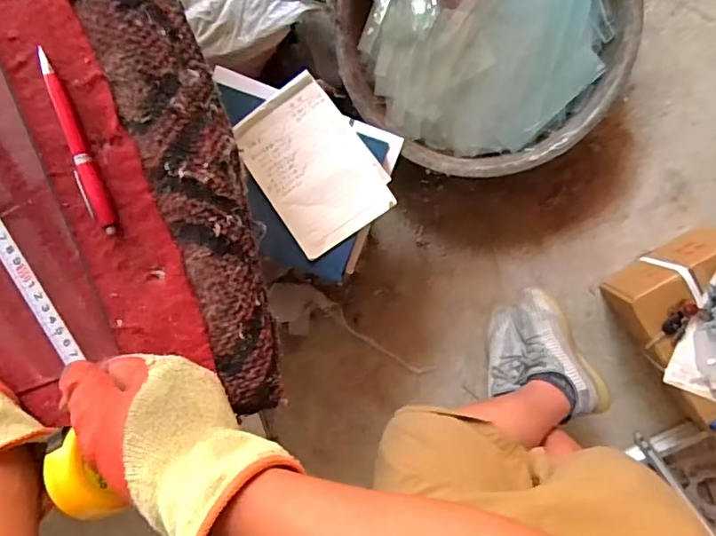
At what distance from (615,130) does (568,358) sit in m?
0.510

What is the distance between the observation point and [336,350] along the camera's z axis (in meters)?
1.266

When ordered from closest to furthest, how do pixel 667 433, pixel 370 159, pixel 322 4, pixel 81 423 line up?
pixel 81 423
pixel 370 159
pixel 322 4
pixel 667 433

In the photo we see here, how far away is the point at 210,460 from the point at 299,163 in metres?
0.645

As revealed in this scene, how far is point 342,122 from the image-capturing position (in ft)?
2.885

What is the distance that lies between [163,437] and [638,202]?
114.5cm

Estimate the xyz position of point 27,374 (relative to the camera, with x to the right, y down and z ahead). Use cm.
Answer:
(-27.4, 8.9, 43.6)

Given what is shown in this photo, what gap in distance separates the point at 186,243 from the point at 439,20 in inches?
33.12

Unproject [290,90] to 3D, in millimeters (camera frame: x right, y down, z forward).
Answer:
(-111, -295, 869)

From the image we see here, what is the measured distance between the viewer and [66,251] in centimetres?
40.8

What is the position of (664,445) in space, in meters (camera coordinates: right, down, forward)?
(0.674, 0.390, 1.157)

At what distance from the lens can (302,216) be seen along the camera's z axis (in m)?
0.894

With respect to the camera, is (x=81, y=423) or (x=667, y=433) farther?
(x=667, y=433)

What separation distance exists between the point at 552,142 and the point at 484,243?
0.918ft

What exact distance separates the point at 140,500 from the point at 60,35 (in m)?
0.329

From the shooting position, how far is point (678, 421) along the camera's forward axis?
114.6 centimetres

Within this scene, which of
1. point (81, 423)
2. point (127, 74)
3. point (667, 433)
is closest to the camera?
point (81, 423)

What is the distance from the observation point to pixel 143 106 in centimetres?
39.1

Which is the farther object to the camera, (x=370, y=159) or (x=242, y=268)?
(x=370, y=159)

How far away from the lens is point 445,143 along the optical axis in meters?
1.090

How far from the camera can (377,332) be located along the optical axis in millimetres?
1242

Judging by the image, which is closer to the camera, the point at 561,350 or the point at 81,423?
the point at 81,423

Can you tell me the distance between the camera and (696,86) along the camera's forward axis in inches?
43.75
